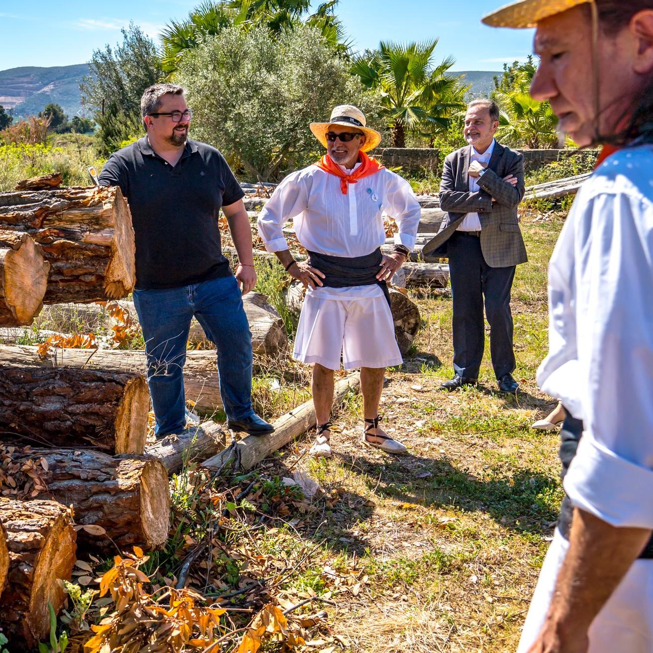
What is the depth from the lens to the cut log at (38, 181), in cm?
363.1
